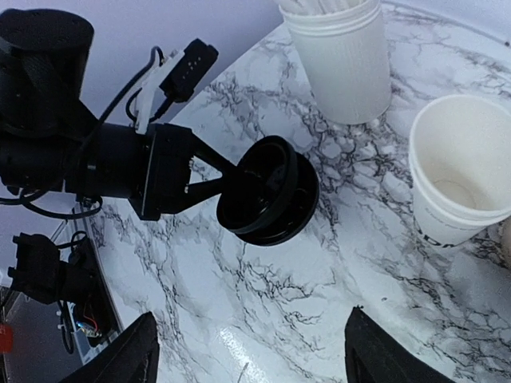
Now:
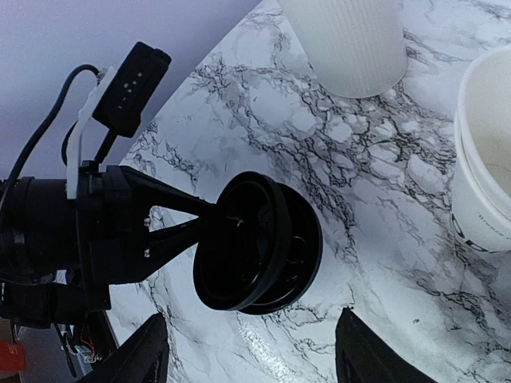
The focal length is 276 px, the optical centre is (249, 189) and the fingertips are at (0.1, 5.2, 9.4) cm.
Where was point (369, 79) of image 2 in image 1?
[359, 109]
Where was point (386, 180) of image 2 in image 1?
[364, 190]
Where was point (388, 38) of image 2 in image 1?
[376, 79]
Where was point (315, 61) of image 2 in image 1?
[317, 88]
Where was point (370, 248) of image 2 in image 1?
[349, 241]
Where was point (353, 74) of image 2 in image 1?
[346, 104]
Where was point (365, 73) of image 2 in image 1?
[356, 104]
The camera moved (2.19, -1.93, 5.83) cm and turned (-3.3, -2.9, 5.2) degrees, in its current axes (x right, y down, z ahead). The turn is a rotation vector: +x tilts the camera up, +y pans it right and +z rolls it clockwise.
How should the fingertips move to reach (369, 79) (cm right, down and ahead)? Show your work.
Match in image 1: (359, 109)
Lens distortion: too large to triangulate
Depth by eye: about 22.4 cm
Right of the camera: about 11.1 cm
Down from the camera: about -10.1 cm
From the fingertips = (right, down, depth) - fingertips = (11.1, -10.1, 22.4) - (0.1, 5.2, 9.4) = (11.0, -15.3, 13.0) cm
Would the fingertips close on that exact spot? no
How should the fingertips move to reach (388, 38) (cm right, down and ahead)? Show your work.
Match in image 1: (376, 79)
Lens distortion: too large to triangulate
Depth by eye: about 18.8 cm
Right of the camera: about 11.7 cm
Down from the camera: about -12.7 cm
From the fingertips = (right, down, depth) - fingertips = (11.7, -12.7, 18.8) - (0.1, 5.2, 9.4) = (11.6, -17.9, 9.4) cm
Would the fingertips close on that exact spot? no
